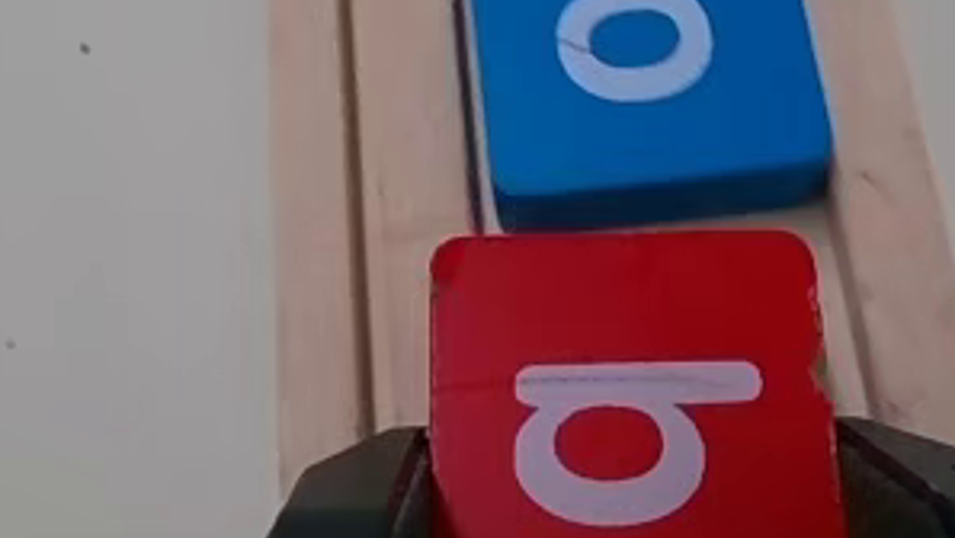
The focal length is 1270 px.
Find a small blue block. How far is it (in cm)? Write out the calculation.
Position in the image: (639, 27)
Endpoints: (481, 81), (809, 40)
Size in the image = √((809 - 481)² + (81 - 40)²) = 331 px
Real size ≈ 3.0 cm
Distance = focal length × real size / size in the image = 1270 × 3.0 / 331 = 11.5 cm
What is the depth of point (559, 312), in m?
0.101
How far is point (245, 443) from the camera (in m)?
0.120
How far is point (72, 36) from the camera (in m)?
0.139
